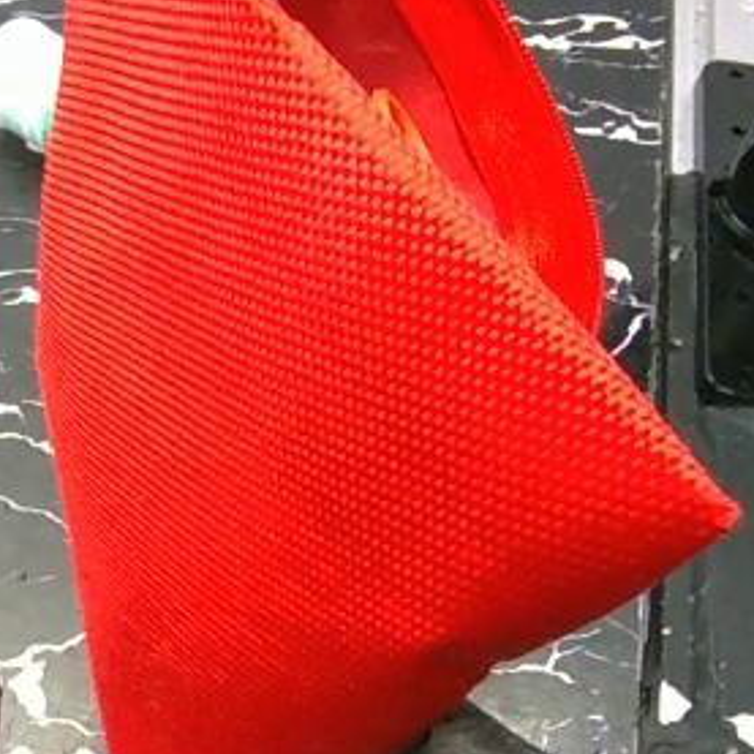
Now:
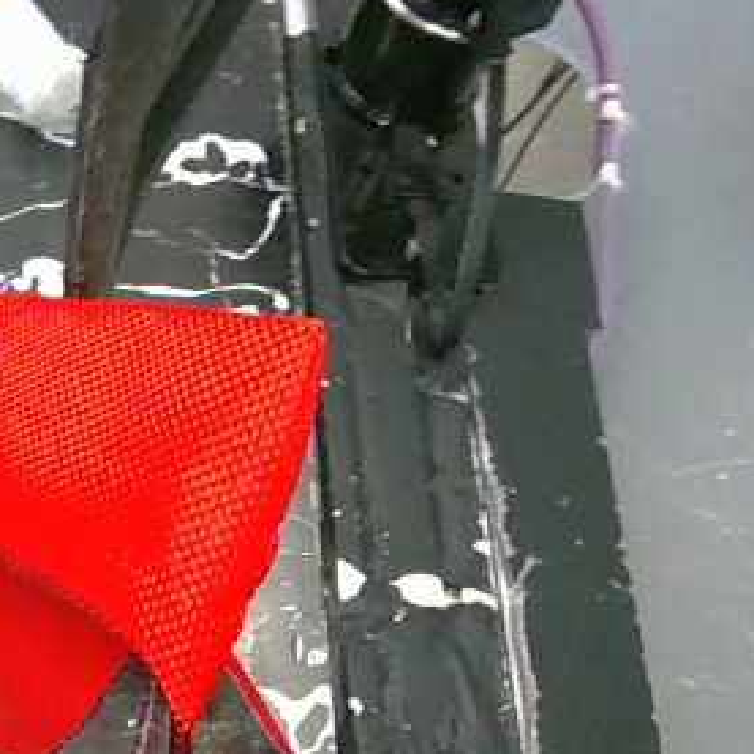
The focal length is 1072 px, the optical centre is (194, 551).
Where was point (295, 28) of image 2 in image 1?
[679, 167]
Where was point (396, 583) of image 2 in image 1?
[730, 720]
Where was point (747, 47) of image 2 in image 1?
out of view
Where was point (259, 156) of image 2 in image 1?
[625, 275]
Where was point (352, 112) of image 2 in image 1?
[735, 242]
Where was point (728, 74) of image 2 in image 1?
out of view
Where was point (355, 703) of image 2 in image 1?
out of view
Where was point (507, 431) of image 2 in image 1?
out of view
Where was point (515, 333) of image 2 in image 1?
out of view
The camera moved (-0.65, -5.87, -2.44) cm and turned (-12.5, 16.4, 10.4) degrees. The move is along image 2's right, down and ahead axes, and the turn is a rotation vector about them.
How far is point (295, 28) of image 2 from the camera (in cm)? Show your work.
In image 1: (679, 167)
Lens distortion: small
Without the rotation = (679, 167) rotated by (12.5, -16.4, -10.4) degrees = (279, -141)
Parallax in y = -141 - 28 = -169 px
Pixels from centre = -141 - 551 = -692 px
Depth = (focal length × move down - pixels from centre × move ahead) / parallax = (1072 × (-5.87) - (-692) × (-2.44)) / (-169) = (-6292.64 - 1688.48) / (-169) = -7981.12 / (-169) = 47.2 cm
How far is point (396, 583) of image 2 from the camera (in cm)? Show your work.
In image 1: (730, 720)
Lens distortion: small
Without the rotation = (730, 720) rotated by (12.5, -16.4, -10.4) degrees = (385, 416)
Parallax in y = 416 - 583 = -167 px
Pixels from centre = 416 - 551 = -135 px
Depth = (focal length × move down - pixels from centre × move ahead) / parallax = (1072 × (-5.87) - (-135) × (-2.44)) / (-167) = (-6292.64 - 329.4) / (-167) = -6622.04 / (-167) = 39.7 cm
